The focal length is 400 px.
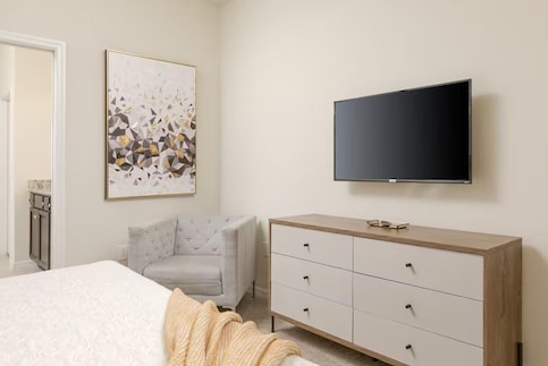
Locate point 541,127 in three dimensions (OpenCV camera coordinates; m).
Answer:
(1.37, -0.28, 1.97)

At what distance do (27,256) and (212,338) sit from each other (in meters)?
4.44

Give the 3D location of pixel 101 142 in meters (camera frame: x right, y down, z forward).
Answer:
(-1.43, -0.34, 3.45)

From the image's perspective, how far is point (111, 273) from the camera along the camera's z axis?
6.91ft

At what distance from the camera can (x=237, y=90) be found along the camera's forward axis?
3924mm

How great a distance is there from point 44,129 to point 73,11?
80.8 inches

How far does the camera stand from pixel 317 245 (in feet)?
8.38

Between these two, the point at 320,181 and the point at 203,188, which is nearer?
the point at 320,181

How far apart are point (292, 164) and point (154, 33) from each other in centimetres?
176

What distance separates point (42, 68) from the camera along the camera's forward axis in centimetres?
476

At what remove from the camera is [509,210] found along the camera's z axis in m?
2.09

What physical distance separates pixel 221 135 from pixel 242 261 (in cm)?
149

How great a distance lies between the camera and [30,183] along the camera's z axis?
4.76 meters

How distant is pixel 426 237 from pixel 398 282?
0.28 meters

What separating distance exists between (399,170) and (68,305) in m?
1.88

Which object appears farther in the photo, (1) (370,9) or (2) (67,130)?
(2) (67,130)

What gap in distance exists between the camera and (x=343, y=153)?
2.82m

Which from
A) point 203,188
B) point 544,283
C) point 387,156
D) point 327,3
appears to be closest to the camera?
point 544,283

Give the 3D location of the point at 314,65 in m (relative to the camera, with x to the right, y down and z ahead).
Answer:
(0.33, -0.93, 3.14)

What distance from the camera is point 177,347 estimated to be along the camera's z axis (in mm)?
1157

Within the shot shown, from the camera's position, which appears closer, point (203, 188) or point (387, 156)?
point (387, 156)

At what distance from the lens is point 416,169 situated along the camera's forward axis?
7.79ft

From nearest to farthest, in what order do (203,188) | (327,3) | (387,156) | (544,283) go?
(544,283) < (387,156) < (327,3) < (203,188)
